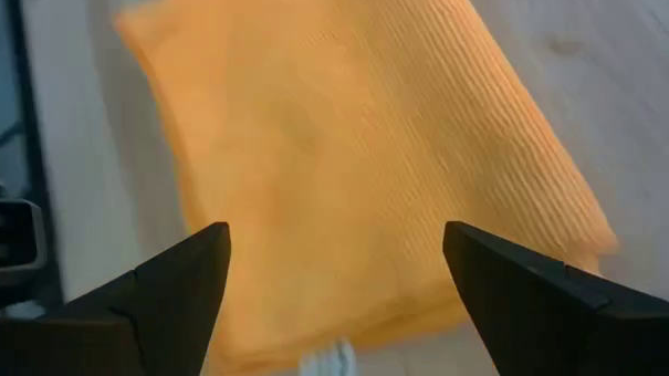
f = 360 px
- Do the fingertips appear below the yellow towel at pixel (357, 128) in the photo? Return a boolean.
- True.
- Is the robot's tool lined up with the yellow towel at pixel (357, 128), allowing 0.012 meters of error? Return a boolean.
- false
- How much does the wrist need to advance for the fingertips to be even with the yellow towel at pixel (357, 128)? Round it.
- 0.05 meters forward.
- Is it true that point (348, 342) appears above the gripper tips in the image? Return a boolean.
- False.
